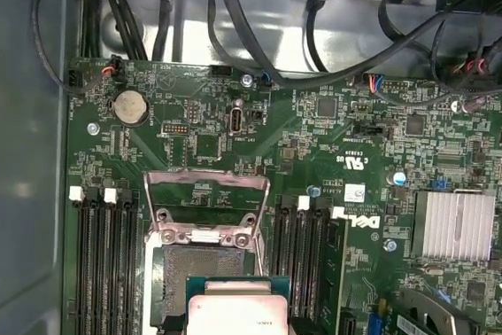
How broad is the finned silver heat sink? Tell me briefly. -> Close to 4.3 cm.
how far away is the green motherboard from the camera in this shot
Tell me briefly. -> Somewhere near 22.3 cm.
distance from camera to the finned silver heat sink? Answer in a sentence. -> It's about 21.7 cm away.
